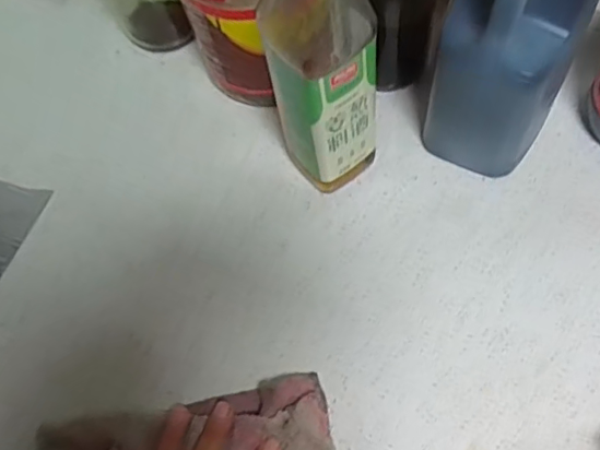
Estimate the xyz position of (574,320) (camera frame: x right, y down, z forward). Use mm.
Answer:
(214, 74, 452)

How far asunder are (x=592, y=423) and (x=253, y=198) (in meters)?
0.32

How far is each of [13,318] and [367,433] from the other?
0.29 metres

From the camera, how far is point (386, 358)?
1.486ft

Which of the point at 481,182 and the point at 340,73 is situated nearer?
the point at 340,73

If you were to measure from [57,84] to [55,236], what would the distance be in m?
0.15

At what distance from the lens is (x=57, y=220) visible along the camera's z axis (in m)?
0.53

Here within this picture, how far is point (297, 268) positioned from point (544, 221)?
205 millimetres

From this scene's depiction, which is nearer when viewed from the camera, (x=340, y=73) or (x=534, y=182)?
(x=340, y=73)

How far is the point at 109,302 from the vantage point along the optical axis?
49.8cm

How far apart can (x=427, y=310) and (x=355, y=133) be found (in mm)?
145

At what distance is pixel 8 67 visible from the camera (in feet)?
2.02

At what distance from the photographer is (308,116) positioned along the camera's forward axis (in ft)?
1.39

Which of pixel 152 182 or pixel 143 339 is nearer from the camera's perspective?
pixel 143 339

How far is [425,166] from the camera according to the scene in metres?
0.52

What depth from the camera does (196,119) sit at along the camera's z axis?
21.91 inches

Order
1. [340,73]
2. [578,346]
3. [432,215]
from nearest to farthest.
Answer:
1. [340,73]
2. [578,346]
3. [432,215]

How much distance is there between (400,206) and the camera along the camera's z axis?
1.654 ft

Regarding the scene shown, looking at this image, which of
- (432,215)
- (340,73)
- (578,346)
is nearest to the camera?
(340,73)

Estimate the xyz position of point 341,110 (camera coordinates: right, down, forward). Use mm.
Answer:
(30, -75, 420)

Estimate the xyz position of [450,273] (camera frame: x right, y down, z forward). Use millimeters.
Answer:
(121, 39, 476)

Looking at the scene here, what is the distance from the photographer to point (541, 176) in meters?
0.50

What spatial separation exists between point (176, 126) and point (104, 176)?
2.93 inches
